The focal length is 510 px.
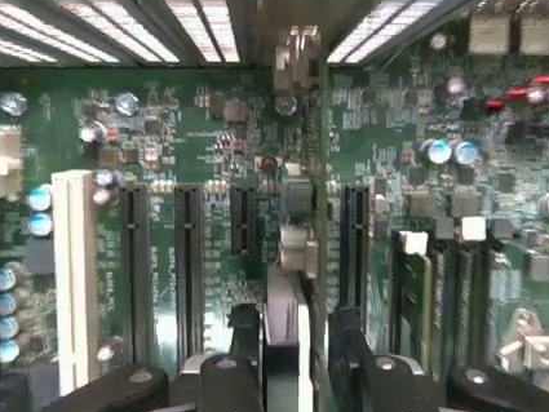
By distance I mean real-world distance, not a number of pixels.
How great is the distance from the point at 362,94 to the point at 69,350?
0.464 feet

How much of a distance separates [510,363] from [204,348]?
0.118 m

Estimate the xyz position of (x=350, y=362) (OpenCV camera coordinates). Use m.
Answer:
(0.017, 0.034, 0.113)

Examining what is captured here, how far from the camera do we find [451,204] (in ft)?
0.622

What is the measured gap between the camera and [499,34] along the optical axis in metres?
0.170

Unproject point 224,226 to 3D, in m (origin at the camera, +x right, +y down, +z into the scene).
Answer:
(-0.019, 0.008, 0.192)

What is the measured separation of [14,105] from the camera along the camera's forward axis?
0.181 m

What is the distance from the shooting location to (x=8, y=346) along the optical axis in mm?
189

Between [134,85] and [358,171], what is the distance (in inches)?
3.47

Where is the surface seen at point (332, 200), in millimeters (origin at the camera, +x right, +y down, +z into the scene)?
(22, -2, 191)

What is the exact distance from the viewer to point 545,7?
0.165 meters

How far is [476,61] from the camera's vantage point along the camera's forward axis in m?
0.184

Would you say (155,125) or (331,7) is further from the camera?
(155,125)

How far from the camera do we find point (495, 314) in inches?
7.83

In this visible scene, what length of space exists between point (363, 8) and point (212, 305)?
0.130 metres

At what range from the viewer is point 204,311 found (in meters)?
0.195

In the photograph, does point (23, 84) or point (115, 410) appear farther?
point (23, 84)

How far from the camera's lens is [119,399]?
0.093 meters

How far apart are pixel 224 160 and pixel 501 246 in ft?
0.352

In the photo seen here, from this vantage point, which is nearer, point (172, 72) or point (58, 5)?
point (58, 5)

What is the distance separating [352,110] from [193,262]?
3.22 inches
